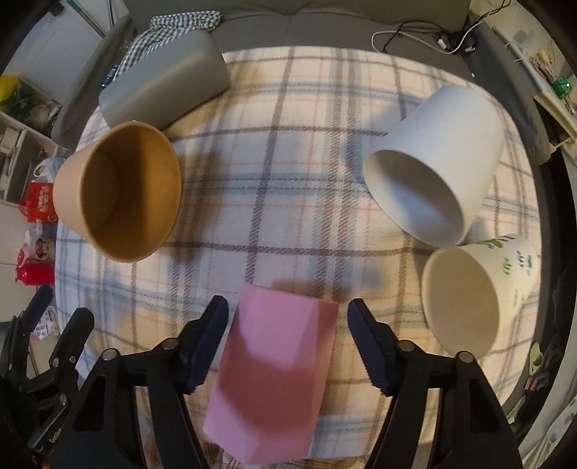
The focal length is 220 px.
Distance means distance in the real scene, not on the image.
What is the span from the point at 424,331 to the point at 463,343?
3.7cm

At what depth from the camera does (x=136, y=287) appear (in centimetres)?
15.0

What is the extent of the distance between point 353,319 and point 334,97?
16.5 centimetres

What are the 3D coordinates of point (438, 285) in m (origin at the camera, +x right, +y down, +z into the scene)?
(0.098, 0.028, 0.120)

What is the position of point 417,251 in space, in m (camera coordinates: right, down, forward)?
(0.089, 0.007, 0.136)

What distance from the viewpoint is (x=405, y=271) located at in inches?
5.34

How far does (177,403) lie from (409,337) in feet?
0.477

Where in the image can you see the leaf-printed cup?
[480, 292]

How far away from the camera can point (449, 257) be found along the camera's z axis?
102 millimetres

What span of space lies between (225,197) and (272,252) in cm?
5.2

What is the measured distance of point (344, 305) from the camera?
0.137 meters

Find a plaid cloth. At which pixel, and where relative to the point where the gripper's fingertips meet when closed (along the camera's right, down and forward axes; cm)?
(289, 162), offset (-0.1, -9.2, 2.0)

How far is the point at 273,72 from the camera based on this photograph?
0.160m

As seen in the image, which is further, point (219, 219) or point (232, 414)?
point (219, 219)

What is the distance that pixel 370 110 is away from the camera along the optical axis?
14.9 cm

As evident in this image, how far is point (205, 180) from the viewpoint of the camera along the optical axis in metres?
0.154

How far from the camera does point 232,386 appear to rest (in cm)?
9.6

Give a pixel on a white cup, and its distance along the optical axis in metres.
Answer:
(433, 166), 0.074 metres

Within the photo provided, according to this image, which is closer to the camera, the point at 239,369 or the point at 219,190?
the point at 239,369

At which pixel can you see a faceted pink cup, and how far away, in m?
(274, 382), 0.097 m
